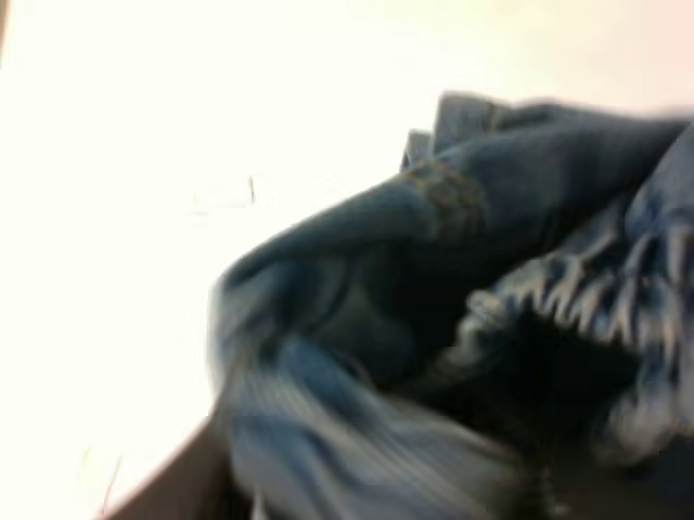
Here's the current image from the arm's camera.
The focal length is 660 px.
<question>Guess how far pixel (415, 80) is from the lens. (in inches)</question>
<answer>I'd estimate 8.9 in.</answer>
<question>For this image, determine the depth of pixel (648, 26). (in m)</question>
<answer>It's about 0.201 m away.</answer>
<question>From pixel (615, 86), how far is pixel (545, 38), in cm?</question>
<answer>They're about 2.8 cm apart.</answer>
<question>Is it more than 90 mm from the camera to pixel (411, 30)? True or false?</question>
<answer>true</answer>
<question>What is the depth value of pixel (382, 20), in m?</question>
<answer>The depth is 0.235 m.</answer>
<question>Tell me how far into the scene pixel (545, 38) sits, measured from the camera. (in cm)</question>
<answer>Around 21.3 cm.</answer>
